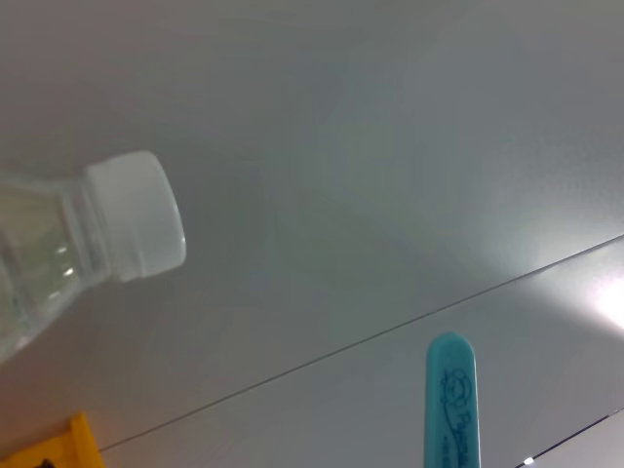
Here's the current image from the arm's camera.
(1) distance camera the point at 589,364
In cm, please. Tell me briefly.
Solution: 88.0 cm from the camera.
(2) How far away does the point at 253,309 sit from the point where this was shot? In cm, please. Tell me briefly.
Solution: About 51.3 cm from the camera.
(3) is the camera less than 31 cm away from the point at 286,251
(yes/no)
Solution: no
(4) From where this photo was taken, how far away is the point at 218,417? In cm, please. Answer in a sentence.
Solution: It's roughly 56.2 cm from the lens.
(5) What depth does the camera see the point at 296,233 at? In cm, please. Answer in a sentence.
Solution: It's about 49.3 cm away.
